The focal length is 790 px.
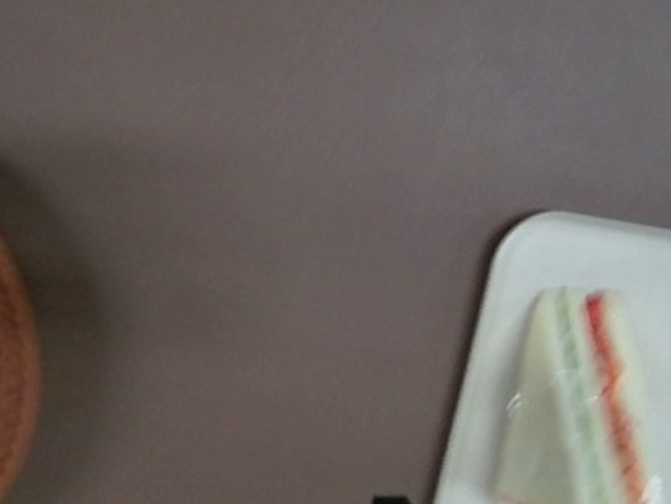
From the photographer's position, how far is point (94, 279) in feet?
1.538

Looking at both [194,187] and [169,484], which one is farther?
[169,484]

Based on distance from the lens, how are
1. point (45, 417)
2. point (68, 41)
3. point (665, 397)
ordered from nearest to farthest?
point (68, 41), point (45, 417), point (665, 397)

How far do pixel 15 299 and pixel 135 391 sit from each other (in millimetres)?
105

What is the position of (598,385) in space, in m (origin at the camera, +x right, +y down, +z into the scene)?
(0.161, 0.082, 0.508)

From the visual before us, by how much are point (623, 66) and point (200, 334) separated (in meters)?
0.298

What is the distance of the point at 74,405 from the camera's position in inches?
18.98

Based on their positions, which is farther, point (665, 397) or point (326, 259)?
point (665, 397)

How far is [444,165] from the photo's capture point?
0.480 m

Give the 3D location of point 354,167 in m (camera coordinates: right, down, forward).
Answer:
(0.010, -0.050, 0.475)

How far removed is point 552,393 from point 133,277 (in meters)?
0.271

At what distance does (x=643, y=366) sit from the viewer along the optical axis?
20.38 inches

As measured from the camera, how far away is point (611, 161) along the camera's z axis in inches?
19.32

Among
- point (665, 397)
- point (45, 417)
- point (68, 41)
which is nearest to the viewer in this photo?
point (68, 41)

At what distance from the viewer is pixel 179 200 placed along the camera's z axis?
46.6cm

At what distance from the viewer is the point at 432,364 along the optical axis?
19.82 inches

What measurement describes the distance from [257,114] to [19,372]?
0.200 meters

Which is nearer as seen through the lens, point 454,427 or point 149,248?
point 149,248

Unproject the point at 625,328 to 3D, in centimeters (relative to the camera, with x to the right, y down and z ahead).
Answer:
(17.7, 4.7, 50.9)

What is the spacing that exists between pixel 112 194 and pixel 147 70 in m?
0.076

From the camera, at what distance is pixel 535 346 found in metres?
0.506

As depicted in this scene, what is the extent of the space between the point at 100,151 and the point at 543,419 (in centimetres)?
32.2

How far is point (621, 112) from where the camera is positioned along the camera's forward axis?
48.6cm
